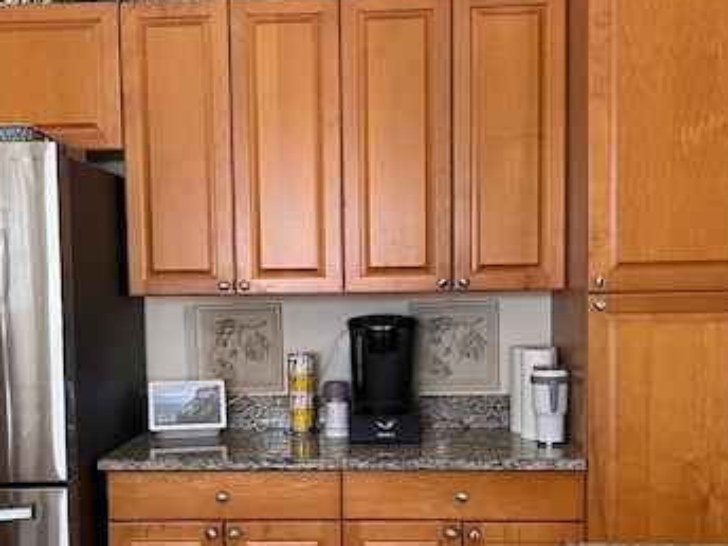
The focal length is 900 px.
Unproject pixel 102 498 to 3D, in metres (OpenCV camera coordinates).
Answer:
(-0.77, 0.66, 2.55)

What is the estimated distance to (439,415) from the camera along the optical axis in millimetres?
3063

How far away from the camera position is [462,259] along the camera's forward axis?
2743 mm

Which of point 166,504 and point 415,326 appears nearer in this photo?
point 166,504

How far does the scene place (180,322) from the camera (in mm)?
3104

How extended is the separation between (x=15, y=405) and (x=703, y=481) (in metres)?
1.89

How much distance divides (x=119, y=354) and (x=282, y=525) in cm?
77

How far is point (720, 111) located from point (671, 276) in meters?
0.46

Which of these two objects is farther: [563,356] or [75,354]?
[563,356]

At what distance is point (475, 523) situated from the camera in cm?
251

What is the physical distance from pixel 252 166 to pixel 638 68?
1124mm

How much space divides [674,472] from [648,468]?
0.07 metres

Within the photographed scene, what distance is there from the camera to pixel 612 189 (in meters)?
2.50

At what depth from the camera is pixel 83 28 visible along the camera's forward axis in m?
2.77

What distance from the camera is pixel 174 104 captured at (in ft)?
9.04

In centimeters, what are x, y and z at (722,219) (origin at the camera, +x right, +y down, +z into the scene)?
(97, -14, 250)

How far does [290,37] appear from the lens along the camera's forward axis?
275cm

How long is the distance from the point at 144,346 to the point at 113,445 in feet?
1.56

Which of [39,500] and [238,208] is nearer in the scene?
[39,500]

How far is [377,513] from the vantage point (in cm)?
251

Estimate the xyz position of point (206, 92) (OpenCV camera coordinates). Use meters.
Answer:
(-0.48, -0.54, 2.75)
